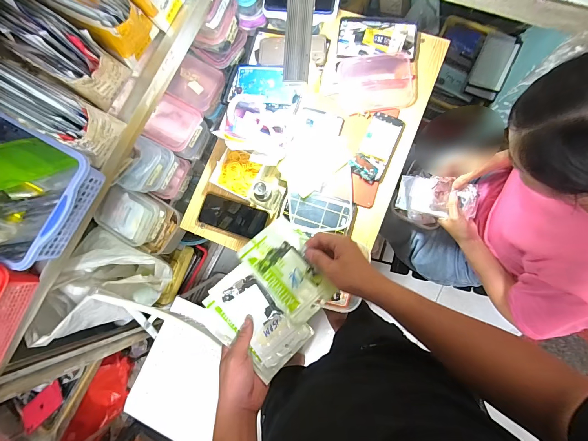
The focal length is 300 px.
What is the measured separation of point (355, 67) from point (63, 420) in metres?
1.19

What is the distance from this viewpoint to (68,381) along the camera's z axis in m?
0.77

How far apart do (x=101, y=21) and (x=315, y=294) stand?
53.1cm

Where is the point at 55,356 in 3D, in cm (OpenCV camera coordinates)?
(-50.7, 28.9, 63.3)

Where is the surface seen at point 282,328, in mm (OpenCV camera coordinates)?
(-18, 171, 471)

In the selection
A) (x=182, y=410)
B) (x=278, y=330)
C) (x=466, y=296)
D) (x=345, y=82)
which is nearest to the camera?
(x=278, y=330)

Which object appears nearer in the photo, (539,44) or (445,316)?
(445,316)

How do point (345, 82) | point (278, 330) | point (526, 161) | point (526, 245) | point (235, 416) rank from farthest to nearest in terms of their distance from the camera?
1. point (345, 82)
2. point (526, 245)
3. point (278, 330)
4. point (235, 416)
5. point (526, 161)

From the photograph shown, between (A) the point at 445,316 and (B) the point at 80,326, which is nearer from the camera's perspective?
(A) the point at 445,316

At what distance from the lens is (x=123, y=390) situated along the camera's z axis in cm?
111.1

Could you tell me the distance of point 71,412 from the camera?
32.55 inches

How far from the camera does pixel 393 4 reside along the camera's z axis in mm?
1130

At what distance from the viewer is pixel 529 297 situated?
1.749 ft

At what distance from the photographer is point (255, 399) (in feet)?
1.39

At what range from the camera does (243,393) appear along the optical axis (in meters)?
0.41

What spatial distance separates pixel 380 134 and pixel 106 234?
2.441 ft

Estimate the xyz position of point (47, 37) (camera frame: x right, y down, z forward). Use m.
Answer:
(-0.321, -0.239, 0.388)

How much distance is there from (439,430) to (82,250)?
87.5 centimetres

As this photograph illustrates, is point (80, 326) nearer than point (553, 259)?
No

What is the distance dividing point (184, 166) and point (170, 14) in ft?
1.34

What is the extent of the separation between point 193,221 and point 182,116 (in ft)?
1.04

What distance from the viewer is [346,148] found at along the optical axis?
0.69 m

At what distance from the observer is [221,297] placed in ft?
1.54
